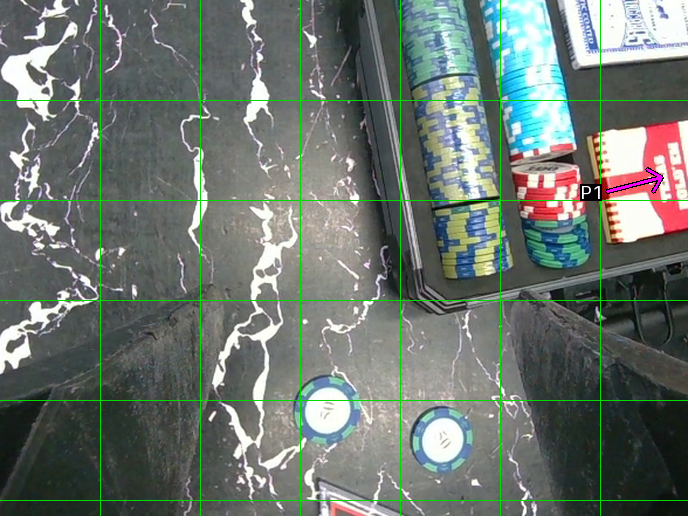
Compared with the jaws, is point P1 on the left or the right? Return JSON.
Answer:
{"value": "right"}
